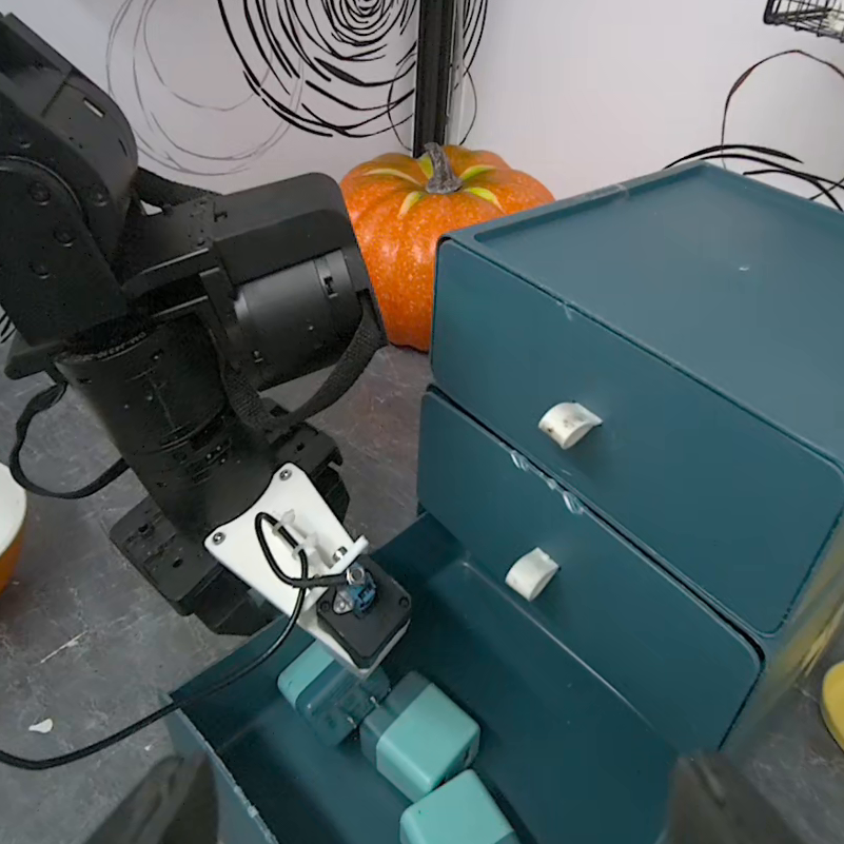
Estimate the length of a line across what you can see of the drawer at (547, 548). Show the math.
True size ≈ 18.1 cm
Opposite edges: (420, 435), (736, 716)
Size in the image = √((736 − 420)² + (716 − 435)²) = 423 px
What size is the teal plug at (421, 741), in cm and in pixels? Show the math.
True size ≈ 4.7 cm
Opposite edges: (379, 702), (455, 773)
Size in the image = √((455 − 379)² + (773 − 702)²) = 104 px
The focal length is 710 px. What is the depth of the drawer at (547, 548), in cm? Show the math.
Depth = focal length × true size / size in the image = 710 × 18.1 / 423 = 30.4 cm
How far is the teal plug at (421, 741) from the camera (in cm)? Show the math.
Depth = focal length × true size / size in the image = 710 × 4.7 / 104 = 32.1 cm
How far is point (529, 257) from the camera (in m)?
0.30
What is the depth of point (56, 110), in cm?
21.7
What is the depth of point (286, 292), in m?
0.26
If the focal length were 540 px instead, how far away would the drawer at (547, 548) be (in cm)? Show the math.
Depth = focal length × true size / size in the image = 540 × 18.1 / 423 = 23.1 cm
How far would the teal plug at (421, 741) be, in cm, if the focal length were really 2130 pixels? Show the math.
Depth = focal length × true size / size in the image = 2130 × 4.7 / 104 = 96.3 cm
